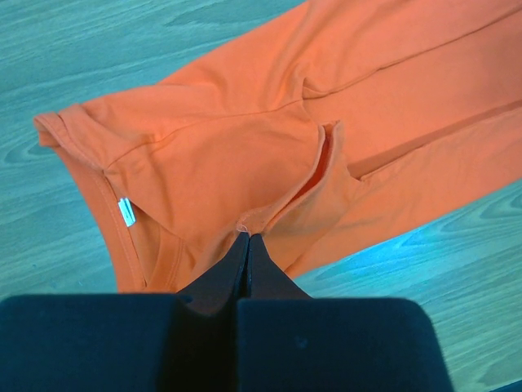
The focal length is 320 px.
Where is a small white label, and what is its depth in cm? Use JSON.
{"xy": [124, 204], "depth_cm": 29.4}
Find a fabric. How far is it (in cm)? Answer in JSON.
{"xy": [351, 122], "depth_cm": 32.3}
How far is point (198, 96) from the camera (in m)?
0.305
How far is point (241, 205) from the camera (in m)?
0.316
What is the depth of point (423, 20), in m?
0.323
